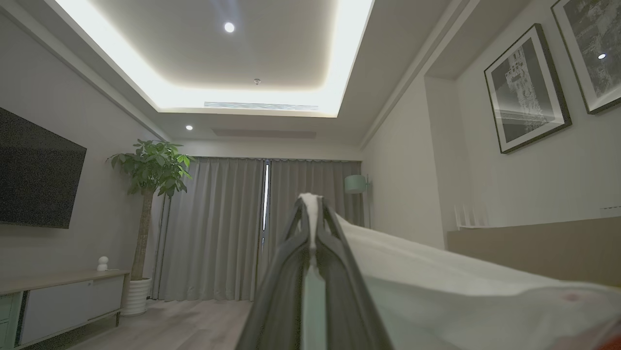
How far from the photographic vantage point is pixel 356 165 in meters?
3.783

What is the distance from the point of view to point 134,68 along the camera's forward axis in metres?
2.244

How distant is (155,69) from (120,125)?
0.812 meters

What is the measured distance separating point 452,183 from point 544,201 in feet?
1.851

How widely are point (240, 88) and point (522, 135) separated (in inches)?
96.95

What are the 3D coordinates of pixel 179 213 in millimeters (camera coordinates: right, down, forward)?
(-1882, 408, 3395)

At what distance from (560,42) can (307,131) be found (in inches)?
104.55

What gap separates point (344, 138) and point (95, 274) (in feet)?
10.610

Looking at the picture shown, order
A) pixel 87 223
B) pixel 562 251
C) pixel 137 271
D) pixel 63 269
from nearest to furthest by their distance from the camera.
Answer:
pixel 562 251 → pixel 63 269 → pixel 87 223 → pixel 137 271

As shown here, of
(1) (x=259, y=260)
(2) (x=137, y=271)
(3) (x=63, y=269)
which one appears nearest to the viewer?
(3) (x=63, y=269)

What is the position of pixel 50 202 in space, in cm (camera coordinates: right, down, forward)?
(-195.4, 13.3, 168.7)

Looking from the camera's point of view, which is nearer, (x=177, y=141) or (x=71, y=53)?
(x=71, y=53)

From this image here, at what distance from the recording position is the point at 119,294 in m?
2.080

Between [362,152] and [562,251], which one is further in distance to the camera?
[362,152]

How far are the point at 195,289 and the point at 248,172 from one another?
5.828 ft

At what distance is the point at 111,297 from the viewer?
6.534ft

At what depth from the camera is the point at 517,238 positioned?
1.075m

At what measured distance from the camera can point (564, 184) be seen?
110.2 cm

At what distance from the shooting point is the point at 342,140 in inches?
145.42

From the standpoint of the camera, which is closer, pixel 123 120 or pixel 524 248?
pixel 524 248

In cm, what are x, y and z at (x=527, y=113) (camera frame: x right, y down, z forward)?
(123.5, -40.6, 129.7)

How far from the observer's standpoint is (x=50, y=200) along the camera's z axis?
5.532 feet

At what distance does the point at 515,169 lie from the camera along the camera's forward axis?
1.378 m
